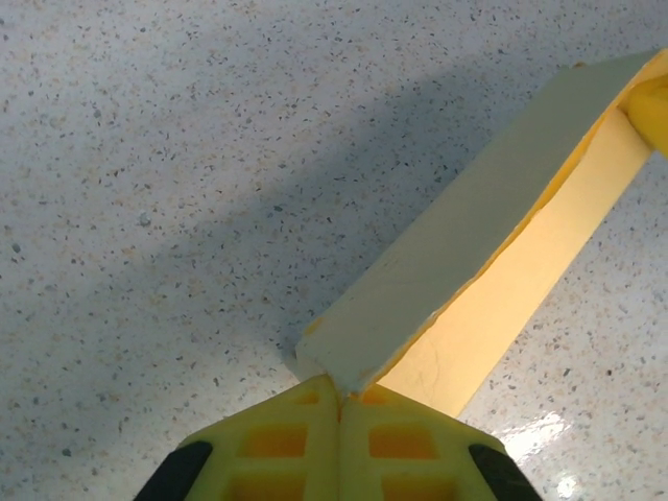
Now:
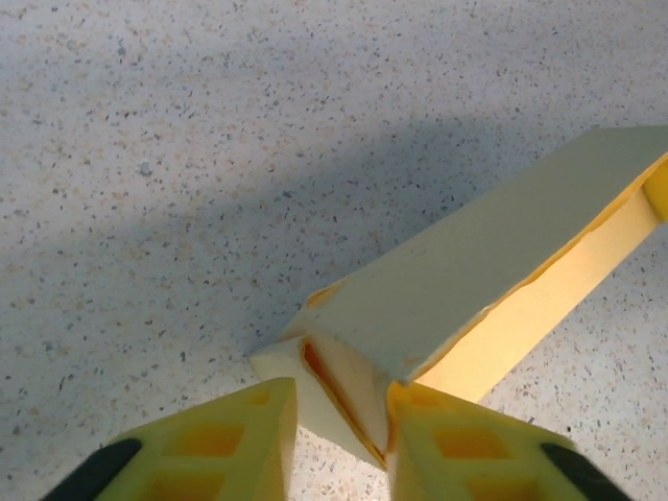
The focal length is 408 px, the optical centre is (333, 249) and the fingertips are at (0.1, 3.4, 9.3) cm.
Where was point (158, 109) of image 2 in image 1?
[142, 159]
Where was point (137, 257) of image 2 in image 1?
[156, 302]
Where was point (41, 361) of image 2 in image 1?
[98, 411]
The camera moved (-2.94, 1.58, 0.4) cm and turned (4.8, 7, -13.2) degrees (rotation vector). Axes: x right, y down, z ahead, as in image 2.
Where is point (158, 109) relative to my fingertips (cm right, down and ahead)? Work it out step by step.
Match in image 1: (142, 159)
Lens distortion: small
With the camera's turn undone = (142, 159) rotated by (-4.8, -7, 13.2) degrees = (106, 141)
Parallax in x = 106 - 158 = -52 px
Pixels from centre = 106 - 333 = -227 px
Depth = (focal length · move right - pixels from centre · move ahead) / parallax = (408 · (-2.94) - (-227) · 0.4) / (-52) = (-1199.52 - (-90.8)) / (-52) = -1108.72 / (-52) = 21.3 cm
Right of the camera ≈ -9.3 cm
Down from the camera ≈ -7.4 cm
From the fingertips = (right, down, depth) - fingertips = (-9.3, -7.4, 21.3) - (0.1, 3.4, 9.3) = (-9.4, -10.8, 12.0) cm
Would closing now pinch that exact spot? no
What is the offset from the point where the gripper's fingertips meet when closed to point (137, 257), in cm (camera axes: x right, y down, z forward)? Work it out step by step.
Match in image 1: (156, 302)
Lens distortion: small
With the camera's turn undone = (156, 302) rotated by (-4.8, -7, 13.2) degrees = (79, 290)
Parallax in x = 79 - 137 = -58 px
Pixels from centre = 79 - 333 = -254 px
Depth = (focal length · move right - pixels from centre · move ahead) / parallax = (408 · (-2.94) - (-254) · 0.4) / (-58) = (-1199.52 - (-101.6)) / (-58) = -1097.92 / (-58) = 18.9 cm
Right of the camera = (x - centre x) · depth / focal length = (137 - 333) · 18.9 / 408 = -9.1 cm
Down from the camera = (y - centre y) · depth / focal length = (257 - 249) · 18.9 / 408 = 0.4 cm
From the fingertips = (right, down, depth) - fingertips = (-9.1, 0.4, 18.9) - (0.1, 3.4, 9.3) = (-9.2, -3.0, 9.6) cm
Would closing now pinch that exact spot? no
